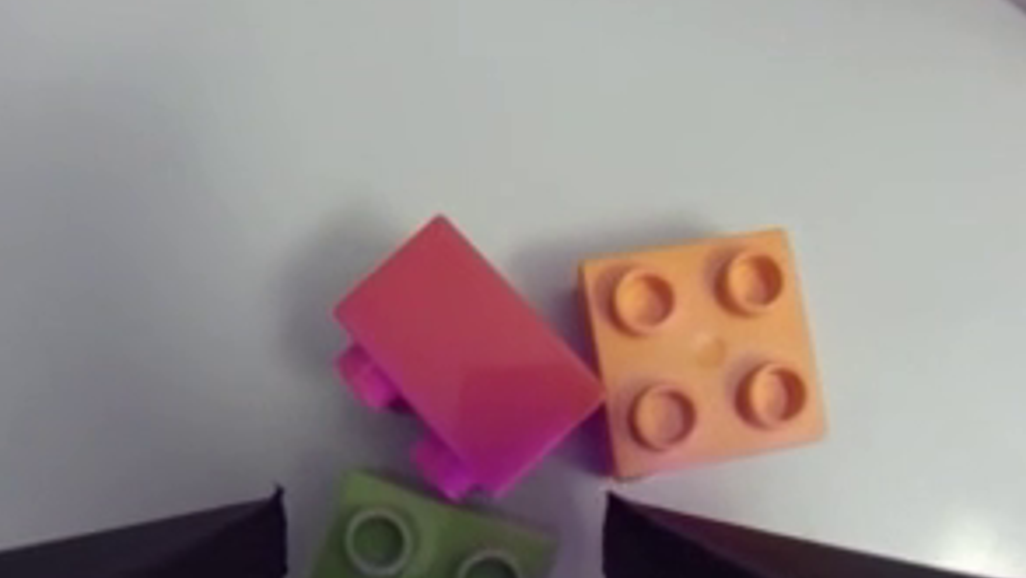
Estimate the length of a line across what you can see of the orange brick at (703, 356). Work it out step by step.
Real span ≈ 3.0 cm
Opposite edges: (684, 247), (722, 457)
Span in pixels = √((722 - 684)² + (457 - 247)²) = 213 px
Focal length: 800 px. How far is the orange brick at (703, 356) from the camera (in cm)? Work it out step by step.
Depth = focal length · real span / span in pixels = 800 · 3.0 / 213 = 11.3 cm
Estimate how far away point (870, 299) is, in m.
0.124
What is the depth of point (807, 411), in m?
0.100
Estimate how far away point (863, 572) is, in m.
0.068
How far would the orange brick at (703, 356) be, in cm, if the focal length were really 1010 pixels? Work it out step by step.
Depth = focal length · real span / span in pixels = 1010 · 3.0 / 213 = 14.2 cm
